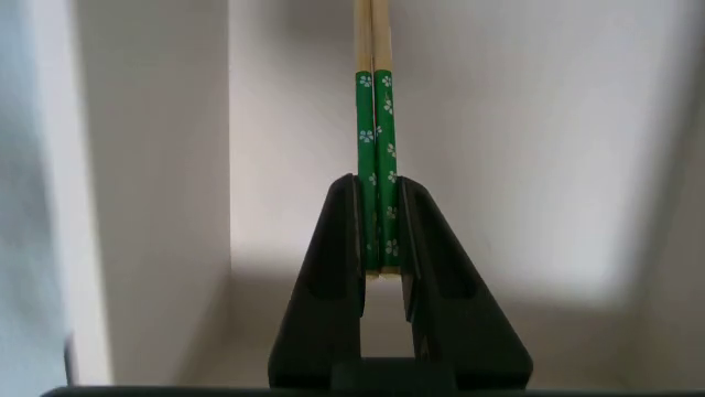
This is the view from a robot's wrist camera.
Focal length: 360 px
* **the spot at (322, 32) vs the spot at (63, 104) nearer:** The spot at (63, 104)
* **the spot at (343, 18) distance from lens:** 239 mm
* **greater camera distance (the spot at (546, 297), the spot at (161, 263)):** The spot at (546, 297)
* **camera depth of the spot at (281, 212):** 280 mm
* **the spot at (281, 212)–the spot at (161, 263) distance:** 102 mm
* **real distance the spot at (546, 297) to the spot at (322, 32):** 261 mm
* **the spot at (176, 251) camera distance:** 208 mm
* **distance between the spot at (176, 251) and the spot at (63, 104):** 103 mm
